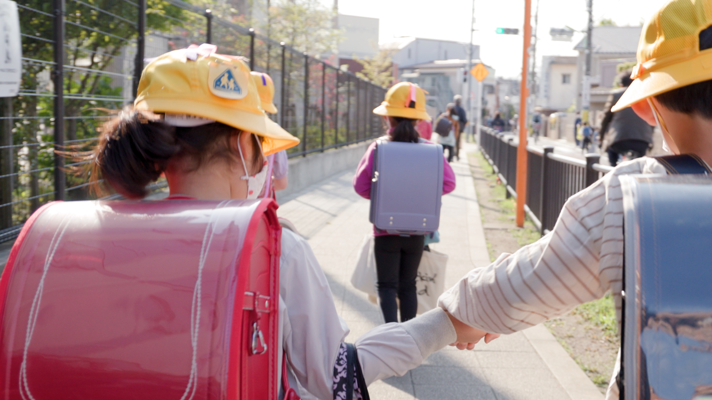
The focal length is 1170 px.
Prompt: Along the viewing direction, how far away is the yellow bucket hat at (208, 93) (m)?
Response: 1.702

